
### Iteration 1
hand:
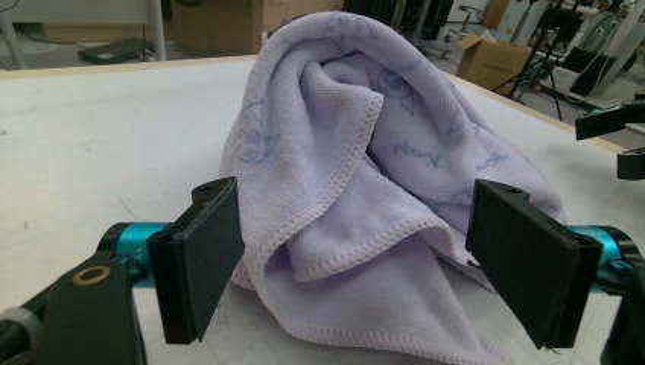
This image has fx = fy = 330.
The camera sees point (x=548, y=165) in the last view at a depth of 32.7 centimeters.

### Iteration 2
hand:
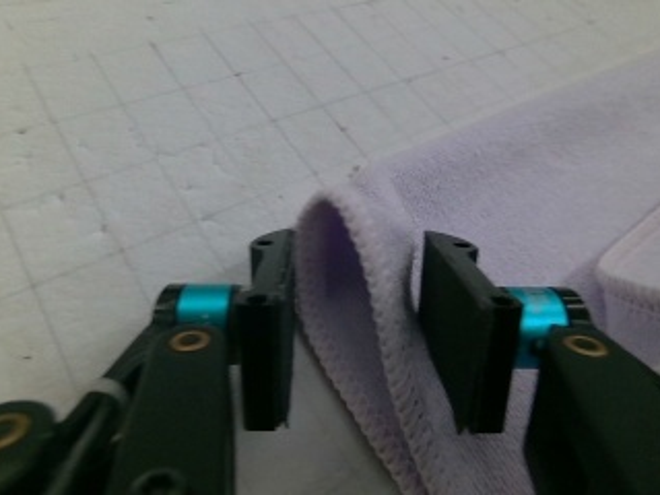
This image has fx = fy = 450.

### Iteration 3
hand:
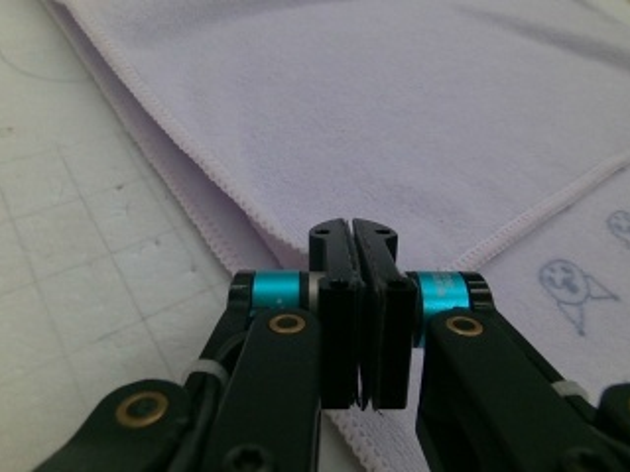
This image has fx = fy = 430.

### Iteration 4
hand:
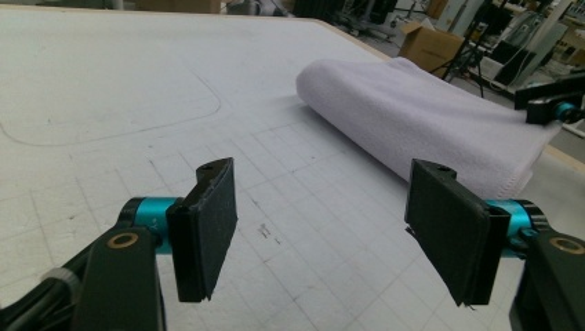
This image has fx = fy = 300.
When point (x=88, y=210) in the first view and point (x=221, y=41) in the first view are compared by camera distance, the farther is point (x=221, y=41) in the first view.

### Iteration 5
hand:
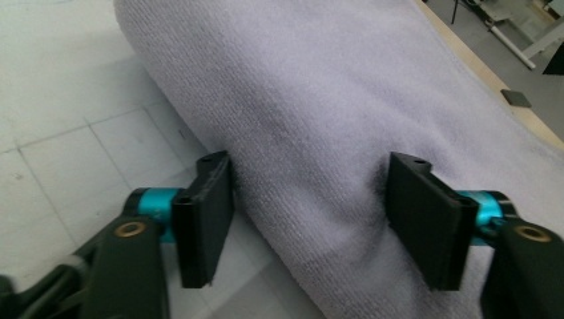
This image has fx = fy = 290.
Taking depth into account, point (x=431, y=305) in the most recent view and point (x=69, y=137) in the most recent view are 12.7 centimeters apart.
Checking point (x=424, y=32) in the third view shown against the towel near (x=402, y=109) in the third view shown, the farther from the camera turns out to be point (x=424, y=32) in the third view shown.
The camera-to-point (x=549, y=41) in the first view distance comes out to 279.7 centimeters.
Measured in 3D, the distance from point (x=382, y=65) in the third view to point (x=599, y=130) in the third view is 12.3 centimeters.
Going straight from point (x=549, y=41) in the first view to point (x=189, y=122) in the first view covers 345.1 centimeters.
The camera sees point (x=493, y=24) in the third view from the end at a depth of 28.2 centimeters.
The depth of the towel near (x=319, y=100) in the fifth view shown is 9.1 centimeters.
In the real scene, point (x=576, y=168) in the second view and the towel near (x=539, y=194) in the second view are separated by 2.9 centimeters, point to point.
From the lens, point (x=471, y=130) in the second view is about 15.7 centimeters away.
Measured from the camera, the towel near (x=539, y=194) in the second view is 15.0 centimeters away.
